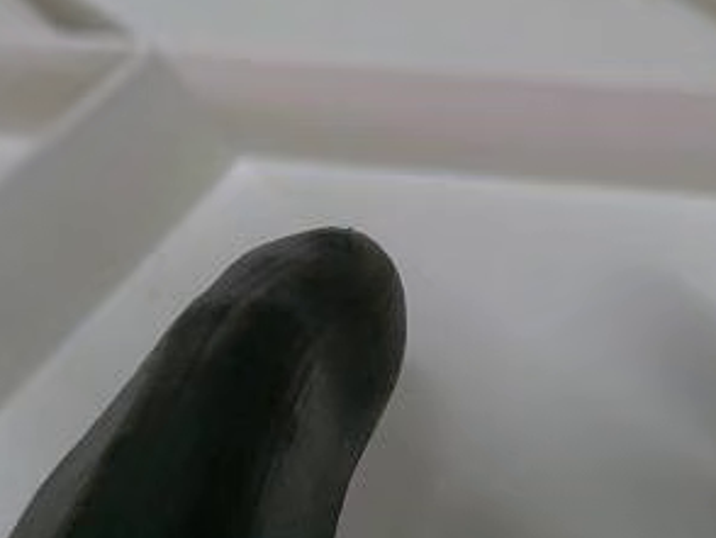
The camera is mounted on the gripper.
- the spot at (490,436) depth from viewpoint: 13.0 centimetres
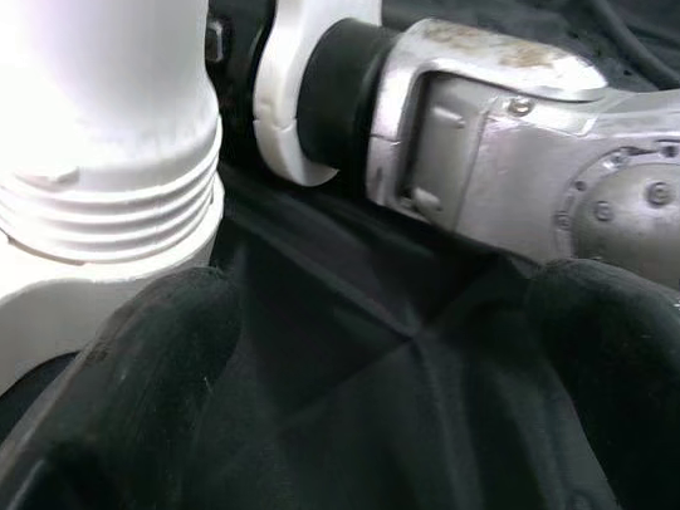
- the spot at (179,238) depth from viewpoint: 11.4 centimetres
